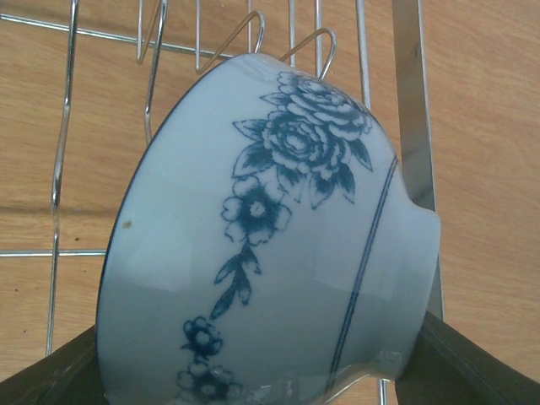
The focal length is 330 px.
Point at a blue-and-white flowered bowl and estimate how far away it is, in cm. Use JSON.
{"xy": [270, 245], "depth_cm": 6.3}
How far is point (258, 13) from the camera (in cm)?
22.3
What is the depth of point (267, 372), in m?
0.066
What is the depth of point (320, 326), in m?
0.067
